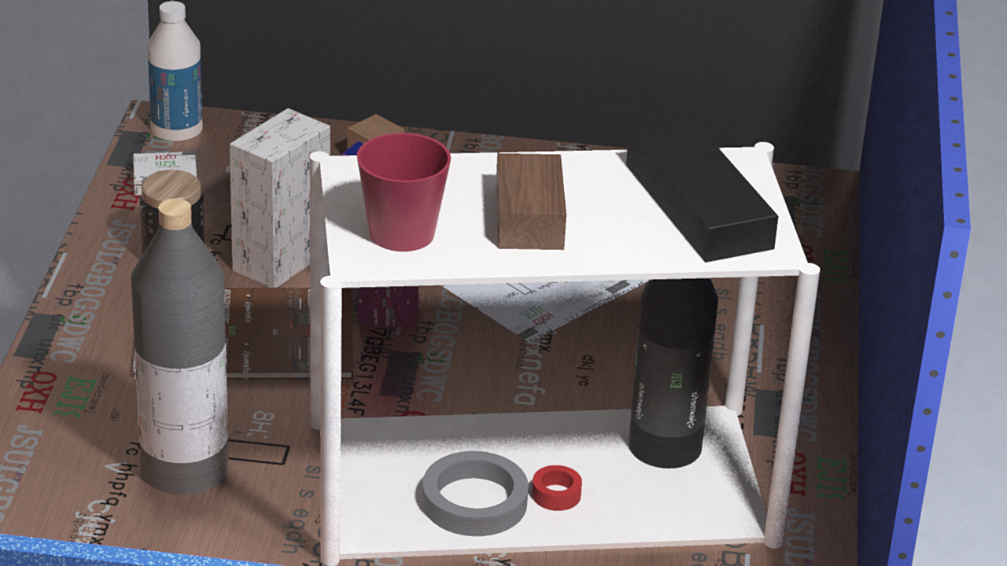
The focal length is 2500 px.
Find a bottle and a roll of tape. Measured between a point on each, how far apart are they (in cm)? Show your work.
Bottle: pixel (673, 371), depth ≈ 247.4 cm
Roll of tape: pixel (553, 496), depth ≈ 247.0 cm
Offset across the image ≈ 17.1 cm
Depth offset = 247.4 - 247.0 = 0.4 cm
Distance = √(offset across the image² + depth offset²) = √(17.1² + 0.4²) = 17.1 cm
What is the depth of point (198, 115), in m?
3.04
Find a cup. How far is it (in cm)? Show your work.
Pixel: (403, 189)
Opposite edges: (385, 248), (408, 132)
Apparent size = √((408 - 385)² + (248 - 132)²) = 118 px
True size ≈ 10.9 cm
Distance = focal length · true size / apparent size = 2500 · 10.9 / 118 = 230.9 cm
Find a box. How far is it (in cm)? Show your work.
Pixel: (274, 196)
Opposite edges: (280, 113), (280, 284)
Apparent size = 284 - 113 = 171 px
True size ≈ 19.0 cm
Distance = focal length · true size / apparent size = 2500 · 19.0 / 171 = 277.8 cm
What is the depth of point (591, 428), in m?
2.59
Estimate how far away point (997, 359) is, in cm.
413.4
